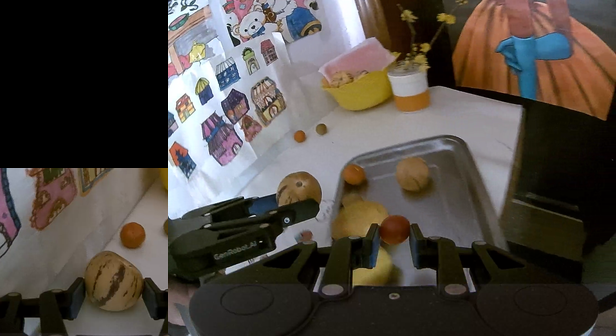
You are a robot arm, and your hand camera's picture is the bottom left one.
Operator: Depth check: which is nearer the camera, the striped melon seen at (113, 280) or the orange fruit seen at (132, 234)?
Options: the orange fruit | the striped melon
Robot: the striped melon
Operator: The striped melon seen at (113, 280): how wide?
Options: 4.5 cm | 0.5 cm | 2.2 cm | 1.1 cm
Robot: 4.5 cm
